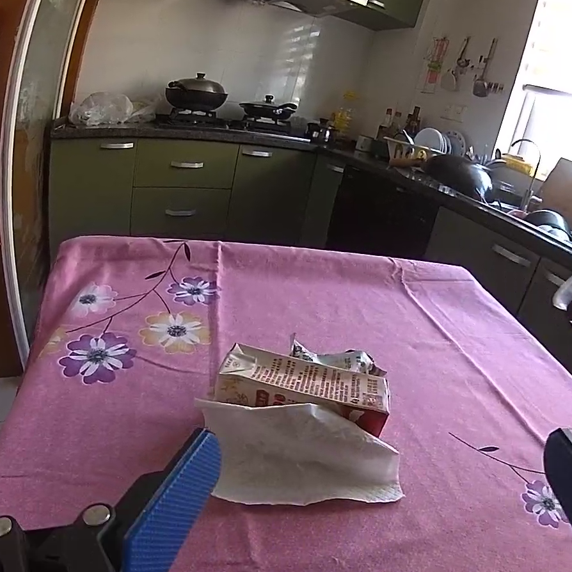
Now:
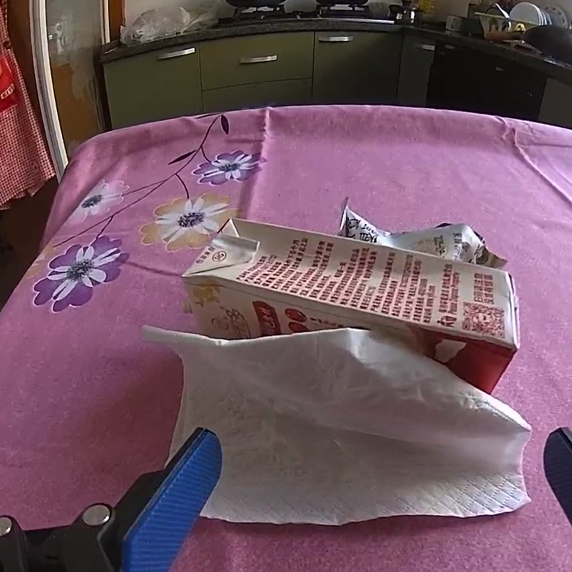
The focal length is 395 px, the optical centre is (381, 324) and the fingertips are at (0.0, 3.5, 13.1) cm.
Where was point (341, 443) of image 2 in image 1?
[300, 466]
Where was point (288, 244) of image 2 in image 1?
[271, 360]
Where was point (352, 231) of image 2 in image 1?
[297, 353]
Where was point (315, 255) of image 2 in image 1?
[286, 367]
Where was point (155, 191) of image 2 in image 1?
[141, 302]
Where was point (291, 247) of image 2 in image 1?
[273, 363]
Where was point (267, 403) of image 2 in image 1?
[259, 446]
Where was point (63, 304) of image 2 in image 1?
[92, 379]
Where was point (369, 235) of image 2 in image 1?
[307, 356]
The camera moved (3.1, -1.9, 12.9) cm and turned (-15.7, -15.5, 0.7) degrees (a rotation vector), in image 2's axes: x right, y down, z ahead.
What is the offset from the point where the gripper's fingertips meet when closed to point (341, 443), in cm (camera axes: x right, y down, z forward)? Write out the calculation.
Same point in image 1: (300, 466)
Lens distortion: too large to triangulate
Depth by eye ≈ 13.4 cm
Right of the camera ≈ -1.4 cm
Down from the camera ≈ 4.2 cm
From the fingertips = (right, down, depth) - fingertips = (-1.4, 4.2, 13.4) - (0.0, 3.5, 13.1) = (-1.4, 0.7, 0.3) cm
Is that point where the fingertips would close? yes
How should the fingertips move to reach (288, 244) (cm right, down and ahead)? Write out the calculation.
Same point in image 1: (271, 360)
Lens distortion: small
With the camera's turn undone = (271, 360) rotated by (15.7, 15.5, -0.7) degrees = (380, 252)
Shift in x = 380 - 288 = 92 px
Pixels from centre = 380 - 381 = -1 px
Depth = (focal length * move right - pixels from centre * move ahead) / shift = (395 * 3.1 - (-1) * 12.9) / 92 = (1224.5 - (-12.9)) / 92 = 1237.4 / 92 = 13.5 cm
Right of the camera = (x - centre x) * depth / focal length = (288 - 381) * 13.5 / 395 = -3.2 cm
Down from the camera = (y - centre y) * depth / focal length = (244 - 324) * 13.5 / 395 = -2.7 cm
From the fingertips = (right, down, depth) - fingertips = (-3.2, -2.7, 13.5) - (0.0, 3.5, 13.1) = (-3.2, -6.2, 0.4) cm
Is that point where the fingertips would close? no
